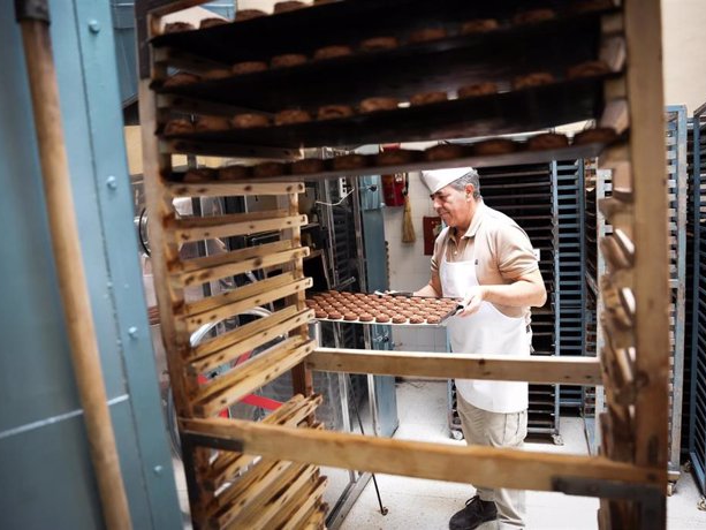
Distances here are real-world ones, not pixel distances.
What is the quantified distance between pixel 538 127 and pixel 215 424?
120 cm

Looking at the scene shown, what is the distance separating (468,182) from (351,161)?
1.75 meters

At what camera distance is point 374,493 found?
3380mm

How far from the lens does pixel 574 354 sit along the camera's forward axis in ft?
12.4

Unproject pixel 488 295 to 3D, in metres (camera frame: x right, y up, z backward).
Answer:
(0.74, -0.16, -2.49)

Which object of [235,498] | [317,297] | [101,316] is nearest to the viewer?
[101,316]

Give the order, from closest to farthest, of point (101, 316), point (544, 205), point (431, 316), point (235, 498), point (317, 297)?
point (101, 316) → point (235, 498) → point (431, 316) → point (317, 297) → point (544, 205)

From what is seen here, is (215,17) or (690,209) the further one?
(690,209)

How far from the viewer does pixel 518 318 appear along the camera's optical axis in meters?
2.66

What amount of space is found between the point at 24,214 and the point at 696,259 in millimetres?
3672

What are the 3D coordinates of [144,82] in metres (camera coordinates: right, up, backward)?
(-0.53, 0.46, -1.19)

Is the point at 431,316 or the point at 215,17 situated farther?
the point at 431,316

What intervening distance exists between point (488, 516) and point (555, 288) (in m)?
1.74

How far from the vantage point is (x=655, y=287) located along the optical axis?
0.86 metres

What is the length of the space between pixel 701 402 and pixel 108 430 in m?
3.52

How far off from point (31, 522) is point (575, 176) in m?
3.73

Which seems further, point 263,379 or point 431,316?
point 431,316

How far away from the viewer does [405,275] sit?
16.9 ft

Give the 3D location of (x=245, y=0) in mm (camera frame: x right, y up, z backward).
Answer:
(-882, 2184, -3853)

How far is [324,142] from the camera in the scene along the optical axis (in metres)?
1.50

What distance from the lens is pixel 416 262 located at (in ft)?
16.8

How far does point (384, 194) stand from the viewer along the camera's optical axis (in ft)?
16.0

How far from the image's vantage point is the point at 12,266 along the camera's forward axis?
0.95 metres
